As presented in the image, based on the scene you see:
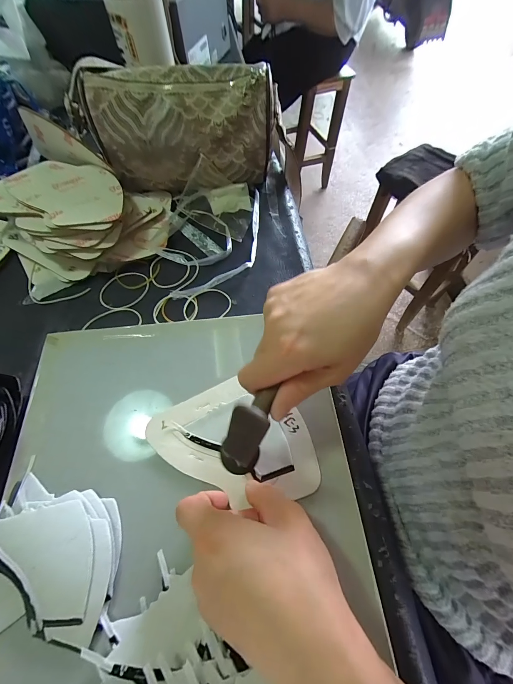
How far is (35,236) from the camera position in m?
0.35

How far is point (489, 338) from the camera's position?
172 mm

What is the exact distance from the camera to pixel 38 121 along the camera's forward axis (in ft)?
1.18

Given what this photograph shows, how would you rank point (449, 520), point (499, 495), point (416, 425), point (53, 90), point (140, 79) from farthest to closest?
1. point (53, 90)
2. point (140, 79)
3. point (416, 425)
4. point (449, 520)
5. point (499, 495)

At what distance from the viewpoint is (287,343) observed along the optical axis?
18.6cm

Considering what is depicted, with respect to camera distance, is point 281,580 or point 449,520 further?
point 449,520

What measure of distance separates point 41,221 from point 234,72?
0.29 meters

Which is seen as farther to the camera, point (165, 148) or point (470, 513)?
point (165, 148)

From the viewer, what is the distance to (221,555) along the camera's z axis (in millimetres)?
167

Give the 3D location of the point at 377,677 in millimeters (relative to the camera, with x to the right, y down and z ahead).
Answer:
(54, 149, 132)

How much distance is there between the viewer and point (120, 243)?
0.38 meters

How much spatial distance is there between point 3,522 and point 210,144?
43.9cm

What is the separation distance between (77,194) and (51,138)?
10.0 cm

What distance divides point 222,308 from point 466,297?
0.24 m

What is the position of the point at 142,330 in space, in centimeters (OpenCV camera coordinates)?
(-12.2, -1.3, 31.6)

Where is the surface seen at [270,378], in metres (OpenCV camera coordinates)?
(0.009, 0.024, 0.196)

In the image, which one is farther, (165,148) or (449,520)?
(165,148)

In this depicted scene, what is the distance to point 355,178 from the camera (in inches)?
69.25

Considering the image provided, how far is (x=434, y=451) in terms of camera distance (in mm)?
241

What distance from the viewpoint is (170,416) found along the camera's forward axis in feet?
0.89

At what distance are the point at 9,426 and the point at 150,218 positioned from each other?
29.0cm

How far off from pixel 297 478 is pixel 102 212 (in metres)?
0.36

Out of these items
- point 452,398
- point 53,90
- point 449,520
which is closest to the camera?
point 452,398
